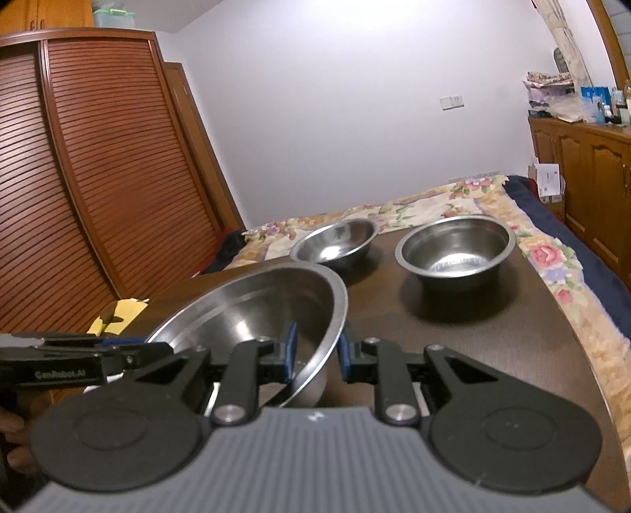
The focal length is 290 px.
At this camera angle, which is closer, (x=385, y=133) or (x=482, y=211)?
(x=482, y=211)

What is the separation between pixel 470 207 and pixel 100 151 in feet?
4.81

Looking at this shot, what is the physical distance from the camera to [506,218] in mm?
867

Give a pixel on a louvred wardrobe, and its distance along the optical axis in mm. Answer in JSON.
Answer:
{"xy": [99, 158], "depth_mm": 820}

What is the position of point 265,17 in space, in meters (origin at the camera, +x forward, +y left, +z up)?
(1.612, 0.408, 1.837)

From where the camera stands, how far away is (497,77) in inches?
55.93

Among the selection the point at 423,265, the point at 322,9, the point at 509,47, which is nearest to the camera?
the point at 423,265

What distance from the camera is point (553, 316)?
0.18m

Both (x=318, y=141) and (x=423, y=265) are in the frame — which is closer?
(x=423, y=265)

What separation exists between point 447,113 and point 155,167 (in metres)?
1.79

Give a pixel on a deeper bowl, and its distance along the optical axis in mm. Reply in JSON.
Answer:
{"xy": [458, 249], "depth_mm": 310}

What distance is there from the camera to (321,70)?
1.75 m

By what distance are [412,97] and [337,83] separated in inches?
20.71

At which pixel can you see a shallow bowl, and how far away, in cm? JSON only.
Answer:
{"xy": [335, 241], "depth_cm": 43.6}

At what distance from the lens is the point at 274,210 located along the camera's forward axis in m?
2.38

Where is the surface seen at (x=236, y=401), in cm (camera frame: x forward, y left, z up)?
(6.4, 2.0, -3.4)

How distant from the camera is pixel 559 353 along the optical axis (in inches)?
5.94

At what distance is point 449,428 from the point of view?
5.1 centimetres

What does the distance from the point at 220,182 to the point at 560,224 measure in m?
2.27

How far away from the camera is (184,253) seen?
1217 mm
